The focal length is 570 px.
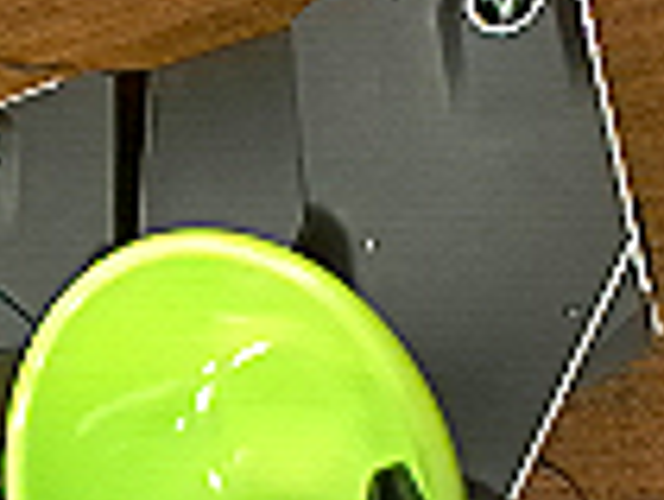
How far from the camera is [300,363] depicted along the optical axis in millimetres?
156

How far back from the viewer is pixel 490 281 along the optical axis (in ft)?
1.304

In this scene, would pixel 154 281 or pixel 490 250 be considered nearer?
pixel 154 281

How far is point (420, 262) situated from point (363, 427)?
27.7 centimetres

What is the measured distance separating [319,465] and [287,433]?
1.2cm

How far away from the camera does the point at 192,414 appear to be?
167mm

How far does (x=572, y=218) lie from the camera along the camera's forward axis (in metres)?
0.385

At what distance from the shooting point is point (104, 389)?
0.513 ft

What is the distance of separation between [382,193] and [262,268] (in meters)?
0.318

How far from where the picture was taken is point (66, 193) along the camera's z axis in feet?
1.849

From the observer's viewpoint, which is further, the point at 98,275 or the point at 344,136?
the point at 344,136

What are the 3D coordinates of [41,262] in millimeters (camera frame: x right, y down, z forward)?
(-286, 12, 563)

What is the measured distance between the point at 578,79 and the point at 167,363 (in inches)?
13.93

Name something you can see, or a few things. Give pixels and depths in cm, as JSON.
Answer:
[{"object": "lime-green bowl", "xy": [224, 395], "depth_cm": 16.6}]

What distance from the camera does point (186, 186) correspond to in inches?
21.85

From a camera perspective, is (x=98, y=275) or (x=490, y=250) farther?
(x=490, y=250)

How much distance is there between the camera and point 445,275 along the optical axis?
1.345 ft

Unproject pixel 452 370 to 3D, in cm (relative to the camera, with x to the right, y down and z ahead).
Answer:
(8.3, 8.3, 39.4)
